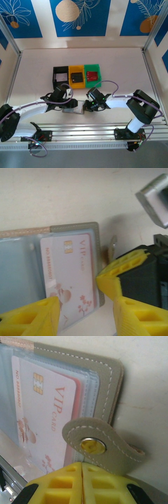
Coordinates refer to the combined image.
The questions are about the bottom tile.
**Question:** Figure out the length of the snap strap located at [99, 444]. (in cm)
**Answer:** I'd say 3.7 centimeters.

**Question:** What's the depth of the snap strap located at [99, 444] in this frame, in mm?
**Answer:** 59 millimeters, roughly.

